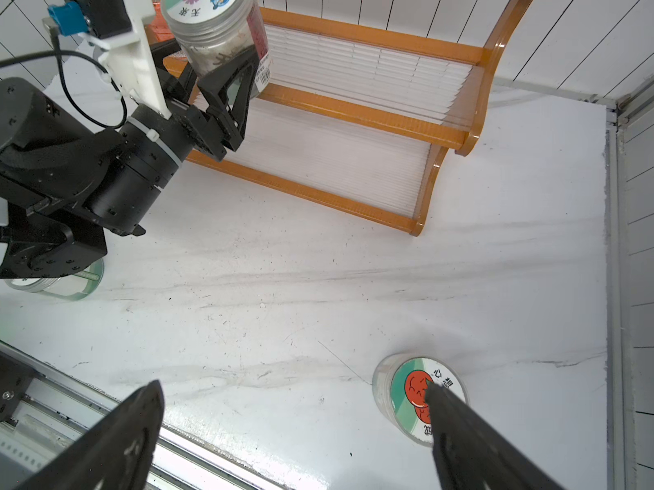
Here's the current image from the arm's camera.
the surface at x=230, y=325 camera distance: 39.6 centimeters
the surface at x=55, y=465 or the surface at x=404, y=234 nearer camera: the surface at x=55, y=465
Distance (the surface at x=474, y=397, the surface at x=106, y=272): 57.5 centimeters
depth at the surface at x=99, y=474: 5.9 centimeters
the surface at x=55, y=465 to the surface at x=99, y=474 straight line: 1.0 centimeters
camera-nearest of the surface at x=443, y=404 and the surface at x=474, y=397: the surface at x=443, y=404
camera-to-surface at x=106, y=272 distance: 41.1 centimeters
